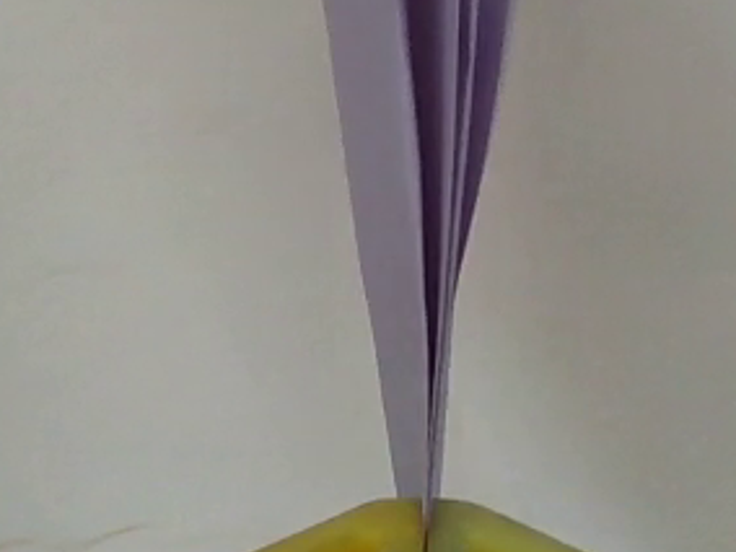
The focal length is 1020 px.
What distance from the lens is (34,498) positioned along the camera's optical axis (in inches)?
10.18

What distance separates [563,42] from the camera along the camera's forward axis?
222 millimetres

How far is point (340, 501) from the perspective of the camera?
23.9cm

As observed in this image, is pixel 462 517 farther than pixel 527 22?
No

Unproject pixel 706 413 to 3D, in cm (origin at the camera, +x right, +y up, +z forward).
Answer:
(7.3, -2.9, 21.9)

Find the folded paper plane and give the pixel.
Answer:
[410,11]

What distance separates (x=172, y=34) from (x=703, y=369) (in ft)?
0.478

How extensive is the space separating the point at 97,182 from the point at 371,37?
0.077 metres

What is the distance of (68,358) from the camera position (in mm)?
255

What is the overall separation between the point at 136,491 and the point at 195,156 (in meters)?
0.082

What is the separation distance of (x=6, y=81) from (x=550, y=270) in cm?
14.4

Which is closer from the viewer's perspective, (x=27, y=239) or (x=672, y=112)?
(x=672, y=112)

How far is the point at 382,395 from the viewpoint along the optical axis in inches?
9.29

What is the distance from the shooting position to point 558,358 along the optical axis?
8.89 inches

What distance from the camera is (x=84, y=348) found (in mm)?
254

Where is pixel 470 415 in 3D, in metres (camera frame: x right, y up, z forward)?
(0.023, -0.031, 0.231)

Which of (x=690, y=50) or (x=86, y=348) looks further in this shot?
(x=86, y=348)

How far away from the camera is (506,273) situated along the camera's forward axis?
228mm
